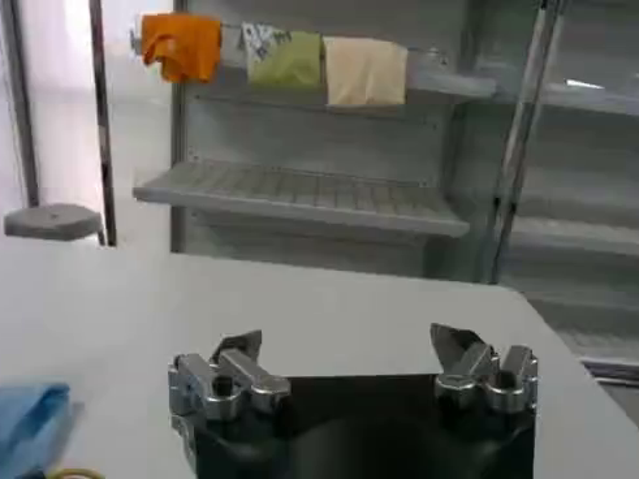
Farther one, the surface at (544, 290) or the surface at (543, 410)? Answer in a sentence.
It would be the surface at (544, 290).
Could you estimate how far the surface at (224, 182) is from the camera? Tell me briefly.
4.2 ft.
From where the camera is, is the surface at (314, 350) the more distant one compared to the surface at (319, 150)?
no
